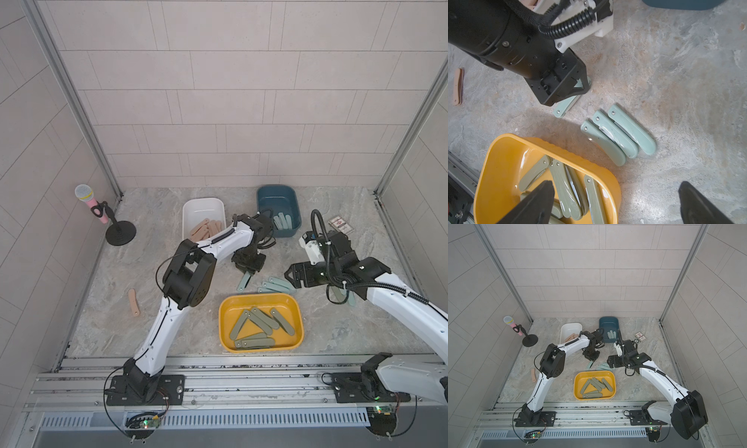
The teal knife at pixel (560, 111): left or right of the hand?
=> Going by the photo, left.
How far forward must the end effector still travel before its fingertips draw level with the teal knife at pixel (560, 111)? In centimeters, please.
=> About 18.4 centimeters, forward only.
